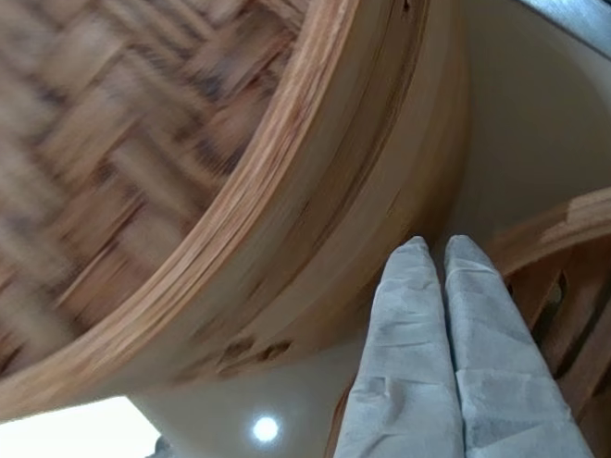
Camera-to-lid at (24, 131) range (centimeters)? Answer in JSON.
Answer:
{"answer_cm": 15.2}
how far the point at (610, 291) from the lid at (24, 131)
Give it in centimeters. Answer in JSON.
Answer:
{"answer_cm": 20.0}
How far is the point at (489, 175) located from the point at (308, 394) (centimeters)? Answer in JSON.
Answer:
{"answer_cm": 13.6}
